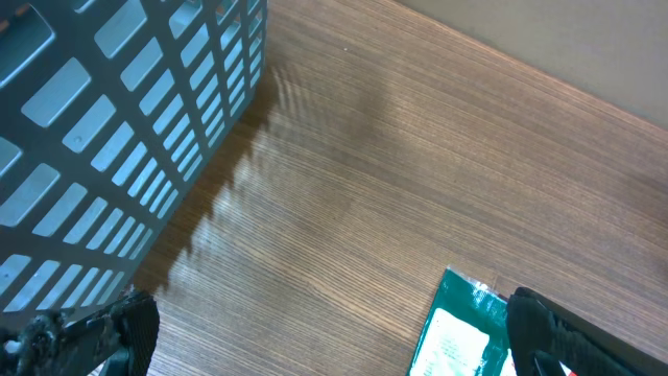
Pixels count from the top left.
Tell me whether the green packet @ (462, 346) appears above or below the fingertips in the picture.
Below.
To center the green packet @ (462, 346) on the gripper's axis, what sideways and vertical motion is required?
Right: 114 mm; down: 187 mm.
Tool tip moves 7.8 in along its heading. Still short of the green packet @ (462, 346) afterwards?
No.
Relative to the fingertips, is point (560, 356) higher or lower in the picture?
Lower.
